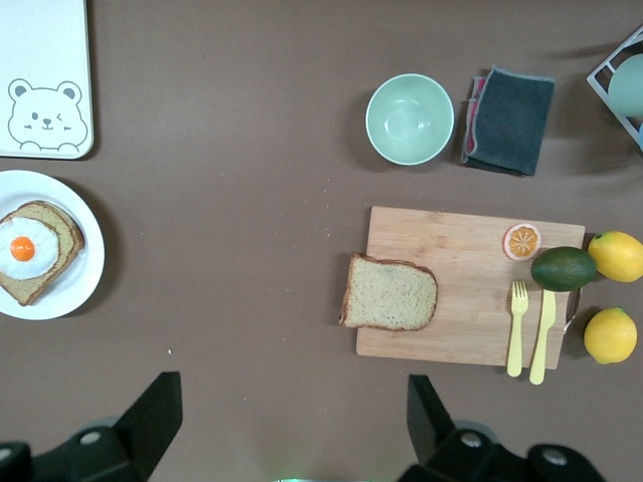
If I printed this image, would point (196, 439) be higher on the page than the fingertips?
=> No
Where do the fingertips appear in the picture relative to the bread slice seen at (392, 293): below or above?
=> Below
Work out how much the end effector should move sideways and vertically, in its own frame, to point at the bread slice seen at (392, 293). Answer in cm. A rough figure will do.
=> Right by 12 cm and down by 7 cm
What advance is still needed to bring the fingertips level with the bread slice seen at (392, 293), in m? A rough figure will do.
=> 0.42 m
